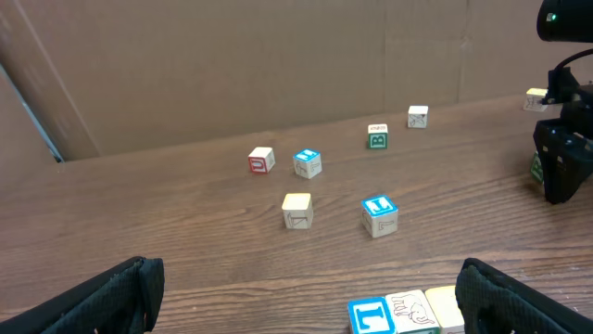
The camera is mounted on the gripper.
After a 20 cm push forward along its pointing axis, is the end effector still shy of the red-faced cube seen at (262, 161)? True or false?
True

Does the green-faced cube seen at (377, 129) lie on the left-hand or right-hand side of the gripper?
Right

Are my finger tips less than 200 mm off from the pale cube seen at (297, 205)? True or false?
False

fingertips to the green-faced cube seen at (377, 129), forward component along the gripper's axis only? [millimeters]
381 mm

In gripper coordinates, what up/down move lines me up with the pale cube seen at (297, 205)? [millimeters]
115 mm down

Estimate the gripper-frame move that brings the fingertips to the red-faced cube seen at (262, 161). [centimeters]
5.3 cm left, then 12.2 cm down, then 34.5 cm forward

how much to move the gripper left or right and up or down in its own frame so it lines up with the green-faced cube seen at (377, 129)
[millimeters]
125 mm right, then 82 mm down

